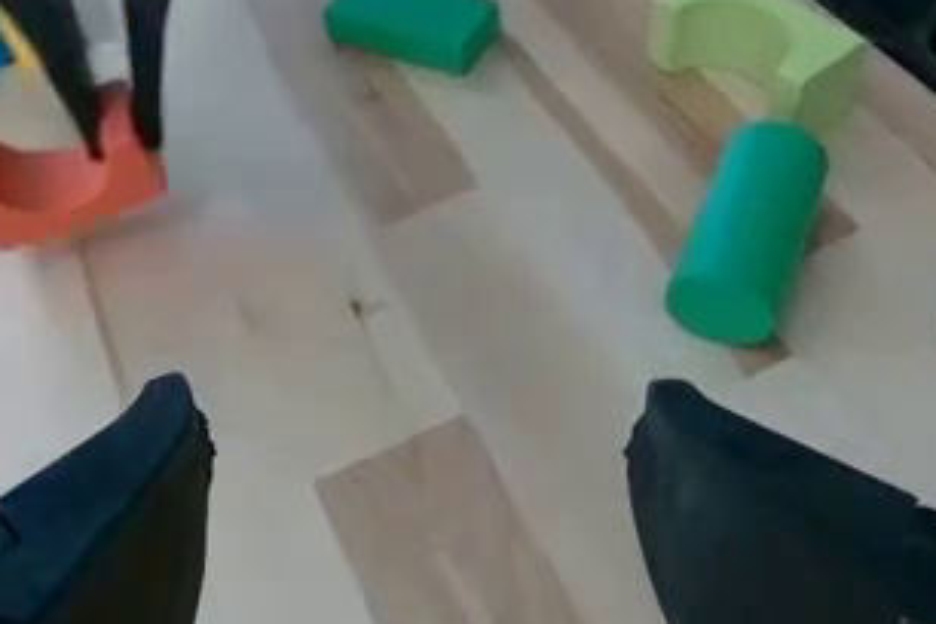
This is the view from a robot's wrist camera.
Prompt: Which appears later when sweeping across the photo from right to left, the green cylinder at (732, 279) or the small green block at (408, 19)?
Response: the small green block

Prompt: Suppose something hits the small green block at (408, 19) on the side opposite the green cylinder at (732, 279). Does the small green block at (408, 19) move right or left in the image?
Response: right

Prompt: If you convert top-origin pixel y to y-up coordinates using y' = height - y, which has the smaller y', the small green block at (408, 19) or the green cylinder at (732, 279)?
Response: the green cylinder

